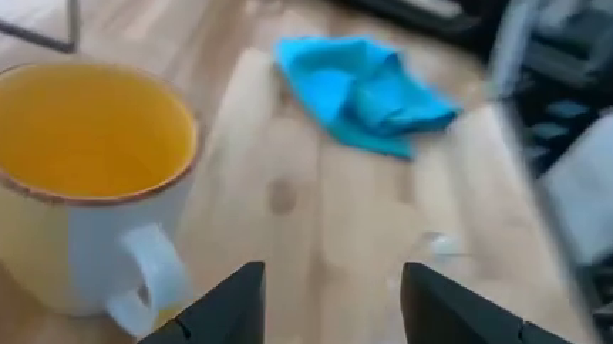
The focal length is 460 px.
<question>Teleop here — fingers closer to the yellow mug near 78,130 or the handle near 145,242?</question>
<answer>the handle</answer>
